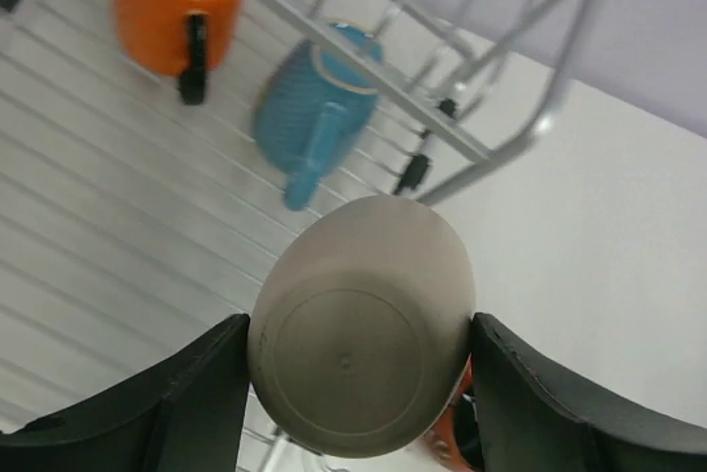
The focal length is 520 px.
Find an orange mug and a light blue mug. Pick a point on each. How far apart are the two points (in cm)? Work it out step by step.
Orange mug: at (175, 7), depth ≈ 31.0 cm
Light blue mug: at (314, 110), depth ≈ 32.9 cm
Gap across the image ≈ 10.0 cm
Depth gap = 32.9 − 31.0 = 1.9 cm
Distance = √(gap across the image² + depth gap²) = √(10.0² + 1.9²) = 10.2 cm
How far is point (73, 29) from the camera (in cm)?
36.6
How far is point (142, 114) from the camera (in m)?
0.382
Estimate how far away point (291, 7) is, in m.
0.240
